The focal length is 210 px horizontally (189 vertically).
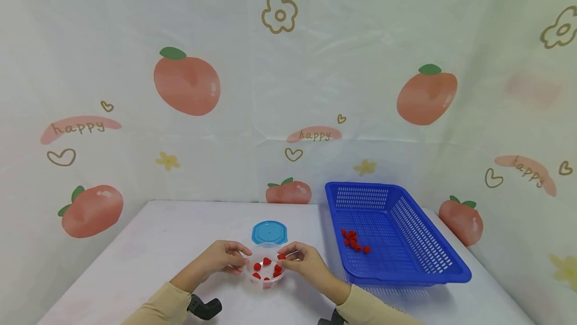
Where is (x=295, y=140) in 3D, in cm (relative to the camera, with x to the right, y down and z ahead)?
(1.2, -6.8, 59.2)

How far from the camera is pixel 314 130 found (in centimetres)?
59.2

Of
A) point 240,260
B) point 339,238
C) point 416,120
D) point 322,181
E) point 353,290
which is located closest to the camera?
point 353,290

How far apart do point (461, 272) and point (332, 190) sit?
1.195 ft

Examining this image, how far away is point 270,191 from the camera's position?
2.346 feet

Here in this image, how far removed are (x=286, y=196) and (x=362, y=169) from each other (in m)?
0.27

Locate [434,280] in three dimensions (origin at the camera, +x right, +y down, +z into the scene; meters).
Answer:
(0.285, 0.260, 0.418)

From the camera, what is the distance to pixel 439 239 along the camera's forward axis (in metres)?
0.51

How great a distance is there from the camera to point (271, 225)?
2.099 feet

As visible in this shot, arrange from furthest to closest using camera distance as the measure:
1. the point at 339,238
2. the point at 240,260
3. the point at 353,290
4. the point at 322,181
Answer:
1. the point at 322,181
2. the point at 339,238
3. the point at 240,260
4. the point at 353,290

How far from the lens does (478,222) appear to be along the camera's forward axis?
0.59 metres

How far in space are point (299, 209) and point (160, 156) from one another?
0.47 meters

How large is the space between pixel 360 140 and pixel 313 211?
30.1 cm

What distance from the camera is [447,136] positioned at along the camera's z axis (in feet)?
1.97

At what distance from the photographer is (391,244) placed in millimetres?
601

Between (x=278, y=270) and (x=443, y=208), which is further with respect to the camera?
(x=443, y=208)

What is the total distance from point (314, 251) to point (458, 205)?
51.8 centimetres

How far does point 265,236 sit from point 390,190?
0.44 m

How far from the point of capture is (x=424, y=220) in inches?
22.16

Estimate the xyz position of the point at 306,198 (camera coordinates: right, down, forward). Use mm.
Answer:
(52, 139, 731)

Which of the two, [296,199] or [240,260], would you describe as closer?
[240,260]

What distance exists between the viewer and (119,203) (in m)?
0.65

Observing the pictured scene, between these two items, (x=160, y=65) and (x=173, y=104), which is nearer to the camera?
(x=160, y=65)
